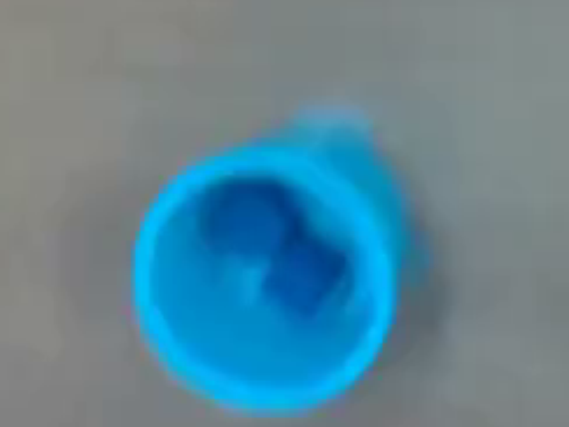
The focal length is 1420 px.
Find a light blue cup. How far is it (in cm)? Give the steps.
Location: (269, 260)
Endpoints: (140, 328), (406, 227)
Size in pixels = sqrt((406 - 140)^2 + (328 - 227)^2) = 285 px
True size ≈ 10.8 cm
Depth = focal length * true size / size in pixels = 1420 * 10.8 / 285 = 53.8 cm
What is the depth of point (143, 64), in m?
0.586
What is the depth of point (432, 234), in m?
0.592
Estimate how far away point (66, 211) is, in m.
0.609
